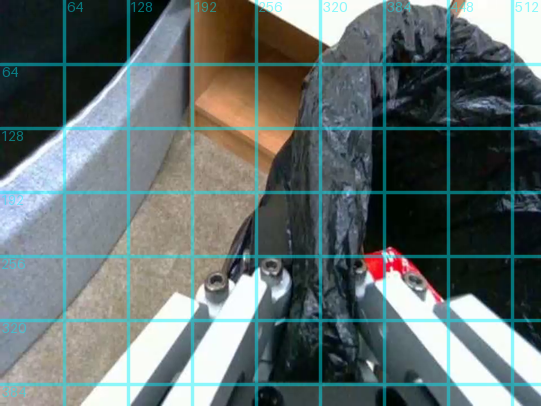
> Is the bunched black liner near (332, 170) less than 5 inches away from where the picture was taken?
yes
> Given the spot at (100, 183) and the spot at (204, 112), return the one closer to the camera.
The spot at (100, 183) is nearer the lens.
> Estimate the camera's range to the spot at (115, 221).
Around 18.6 inches.
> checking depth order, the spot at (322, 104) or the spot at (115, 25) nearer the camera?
The spot at (322, 104) is in front.
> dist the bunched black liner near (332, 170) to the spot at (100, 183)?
Approximately 15.8 inches.
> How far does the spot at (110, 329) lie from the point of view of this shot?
Its depth is about 17.1 inches.
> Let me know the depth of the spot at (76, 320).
Roughly 16.8 inches from the viewpoint.
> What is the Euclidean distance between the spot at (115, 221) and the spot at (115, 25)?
~9.8 inches
